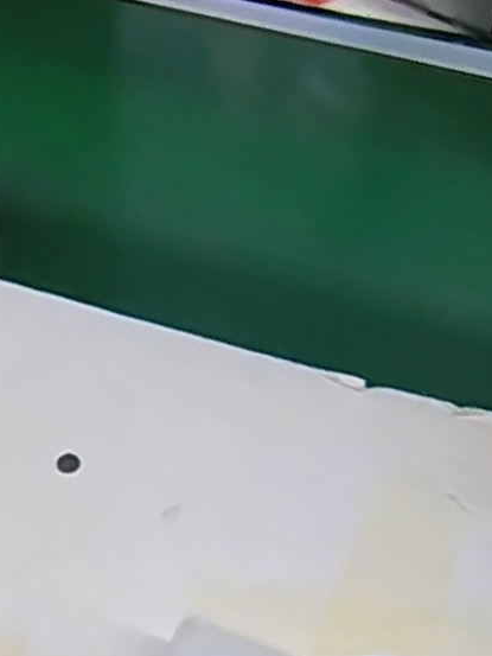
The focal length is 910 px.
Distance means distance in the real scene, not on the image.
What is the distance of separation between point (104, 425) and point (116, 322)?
0.063m

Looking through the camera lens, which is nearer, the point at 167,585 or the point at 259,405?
the point at 167,585

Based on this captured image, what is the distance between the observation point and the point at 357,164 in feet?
4.327

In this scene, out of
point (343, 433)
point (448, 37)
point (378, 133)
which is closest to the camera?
point (343, 433)

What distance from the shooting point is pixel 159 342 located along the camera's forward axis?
459 millimetres

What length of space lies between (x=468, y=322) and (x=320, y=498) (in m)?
0.947

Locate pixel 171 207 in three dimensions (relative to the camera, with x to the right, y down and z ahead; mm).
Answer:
(-115, -186, 1418)

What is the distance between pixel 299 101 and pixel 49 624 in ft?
3.498

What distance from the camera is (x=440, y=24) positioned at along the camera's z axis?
31.21 inches

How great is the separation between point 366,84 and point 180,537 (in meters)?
1.007

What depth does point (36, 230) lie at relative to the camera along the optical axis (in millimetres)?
1453

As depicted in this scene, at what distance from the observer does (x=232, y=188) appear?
54.57 inches

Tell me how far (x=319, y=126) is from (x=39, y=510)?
1011 millimetres

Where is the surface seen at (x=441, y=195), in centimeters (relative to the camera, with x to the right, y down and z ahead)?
(27.3, -18.5, 128.7)

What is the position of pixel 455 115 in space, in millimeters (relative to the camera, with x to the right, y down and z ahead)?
(284, -287, 1253)

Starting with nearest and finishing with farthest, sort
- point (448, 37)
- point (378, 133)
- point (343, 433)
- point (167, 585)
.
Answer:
point (167, 585) < point (343, 433) < point (448, 37) < point (378, 133)

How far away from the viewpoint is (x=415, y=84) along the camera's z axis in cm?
126.0

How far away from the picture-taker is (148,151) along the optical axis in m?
1.389

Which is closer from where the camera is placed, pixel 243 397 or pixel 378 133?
pixel 243 397

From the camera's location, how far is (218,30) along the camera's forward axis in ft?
4.273

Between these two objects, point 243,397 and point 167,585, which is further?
point 243,397

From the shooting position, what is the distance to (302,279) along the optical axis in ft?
4.559

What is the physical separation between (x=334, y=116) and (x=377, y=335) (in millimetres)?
321
